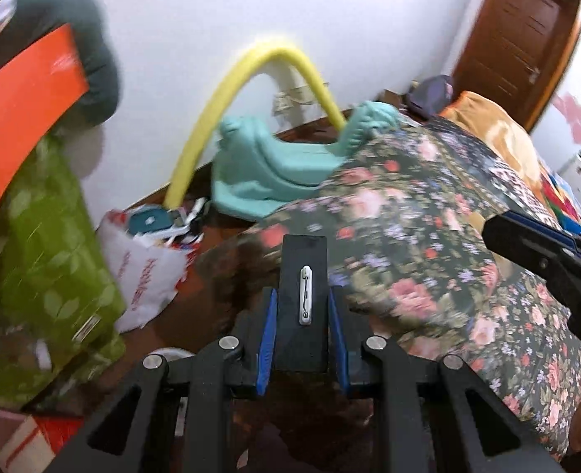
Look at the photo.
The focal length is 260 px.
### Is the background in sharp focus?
No, the background is blurry, with doubled, smeared highlights.

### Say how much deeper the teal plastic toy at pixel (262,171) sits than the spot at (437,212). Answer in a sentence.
The depth gap between the spot at (437,212) and the farther teal plastic toy at pixel (262,171) is 40.1 cm.

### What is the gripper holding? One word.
Nothing

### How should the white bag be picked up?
Pinch it gently near the top and lift it upright so that nothing spills out.

